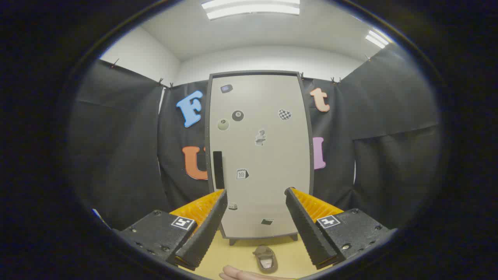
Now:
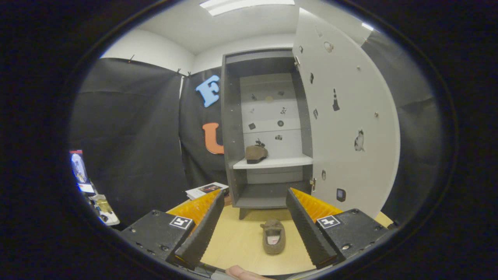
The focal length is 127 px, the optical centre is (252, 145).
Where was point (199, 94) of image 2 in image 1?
[180, 111]
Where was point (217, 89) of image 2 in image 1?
[199, 108]
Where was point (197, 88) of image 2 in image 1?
[178, 104]
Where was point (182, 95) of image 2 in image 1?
[161, 110]
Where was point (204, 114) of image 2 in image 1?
[184, 135]
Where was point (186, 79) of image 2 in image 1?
[168, 91]
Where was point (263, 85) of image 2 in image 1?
hidden
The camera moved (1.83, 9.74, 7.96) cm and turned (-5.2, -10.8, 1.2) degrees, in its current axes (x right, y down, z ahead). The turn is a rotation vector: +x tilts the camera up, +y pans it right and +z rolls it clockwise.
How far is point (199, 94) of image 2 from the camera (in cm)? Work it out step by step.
Same point in image 1: (180, 111)
Lens distortion: too large to triangulate
Depth by eye ≈ 114.3 cm
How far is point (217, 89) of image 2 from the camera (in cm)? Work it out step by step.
Same point in image 1: (199, 108)
Lens distortion: too large to triangulate
Depth by eye ≈ 109.2 cm
